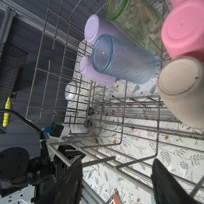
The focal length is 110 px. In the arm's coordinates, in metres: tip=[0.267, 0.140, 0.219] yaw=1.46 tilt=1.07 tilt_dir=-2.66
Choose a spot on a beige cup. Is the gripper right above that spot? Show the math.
Beige cup: pixel (193, 93)
Going straight down, the gripper lands at: (188, 151)
Error right in the image ≈ 0.054 m
Error up in the image ≈ 0.060 m
Image right, in the arm's axes = (cos(yaw), sin(yaw)) = (cos(1.46), sin(1.46)) = (0.111, 0.994)
Image up, in the arm's axes = (-sin(yaw), cos(yaw)) = (-0.994, 0.111)
Move = error right · image right + error up · image up = 0.054 · (0.111, 0.994) + 0.060 · (-0.994, 0.111) = (-0.054, 0.060) m
Goal = tip + move = (0.267, 0.140) + (-0.054, 0.060) = (0.213, 0.200) m
Distance to move = √((-0.054)² + 0.060²) = 0.081 m
Lined up (within 0.02 m)? 0.081 ≥ 0.02, so no
